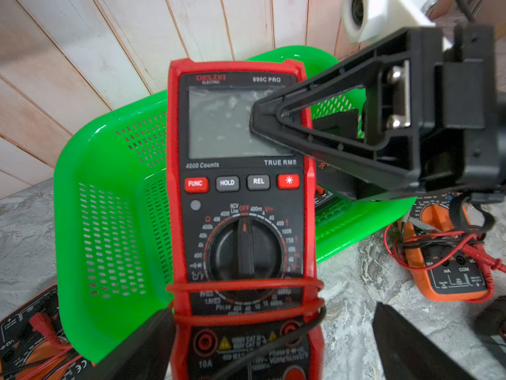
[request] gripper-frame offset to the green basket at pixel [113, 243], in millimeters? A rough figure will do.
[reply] left: 194 mm, down: 77 mm and forward: 143 mm
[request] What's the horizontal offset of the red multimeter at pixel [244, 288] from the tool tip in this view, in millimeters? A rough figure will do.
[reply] left: 13 mm
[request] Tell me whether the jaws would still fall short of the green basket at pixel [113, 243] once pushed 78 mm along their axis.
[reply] yes
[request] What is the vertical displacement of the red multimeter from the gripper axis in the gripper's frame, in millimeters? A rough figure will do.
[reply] up: 9 mm
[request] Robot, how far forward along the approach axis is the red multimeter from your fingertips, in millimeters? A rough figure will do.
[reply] 6 mm
